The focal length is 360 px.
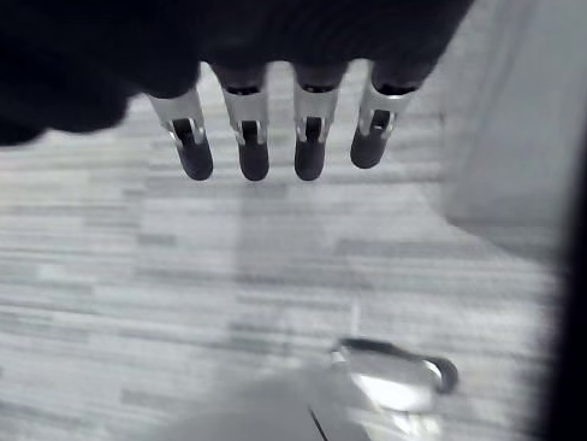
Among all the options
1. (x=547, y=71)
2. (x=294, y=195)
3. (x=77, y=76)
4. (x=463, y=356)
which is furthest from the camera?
(x=294, y=195)

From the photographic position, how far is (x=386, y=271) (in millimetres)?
637

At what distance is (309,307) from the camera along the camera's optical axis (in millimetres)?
638

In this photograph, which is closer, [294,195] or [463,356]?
[463,356]

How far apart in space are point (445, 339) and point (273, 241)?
0.34 m

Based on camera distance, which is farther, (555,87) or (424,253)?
(424,253)

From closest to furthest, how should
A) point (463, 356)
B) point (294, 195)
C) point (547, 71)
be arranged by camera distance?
1. point (547, 71)
2. point (463, 356)
3. point (294, 195)

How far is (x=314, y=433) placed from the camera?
216 mm

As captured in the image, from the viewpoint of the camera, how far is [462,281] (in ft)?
1.99

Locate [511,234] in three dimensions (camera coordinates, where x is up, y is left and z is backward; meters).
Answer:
(-0.025, -0.360, -0.625)

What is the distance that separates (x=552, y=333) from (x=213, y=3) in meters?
0.67

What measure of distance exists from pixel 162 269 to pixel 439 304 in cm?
50.2

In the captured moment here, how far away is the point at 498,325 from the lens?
0.57 m

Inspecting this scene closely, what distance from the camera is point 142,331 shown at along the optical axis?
678 millimetres

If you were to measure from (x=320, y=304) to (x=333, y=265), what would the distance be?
0.241 ft

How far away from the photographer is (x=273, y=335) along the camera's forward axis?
63.5 centimetres

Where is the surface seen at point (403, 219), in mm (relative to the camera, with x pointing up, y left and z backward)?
(-1, -194, -663)

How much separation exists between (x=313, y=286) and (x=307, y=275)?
0.02 meters

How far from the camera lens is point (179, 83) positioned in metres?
0.05

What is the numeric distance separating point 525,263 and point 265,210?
1.468 feet

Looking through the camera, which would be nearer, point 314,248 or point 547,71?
point 547,71

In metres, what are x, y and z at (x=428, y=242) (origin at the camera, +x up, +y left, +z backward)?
(-0.040, -0.232, -0.641)

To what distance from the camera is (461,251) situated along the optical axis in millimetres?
625
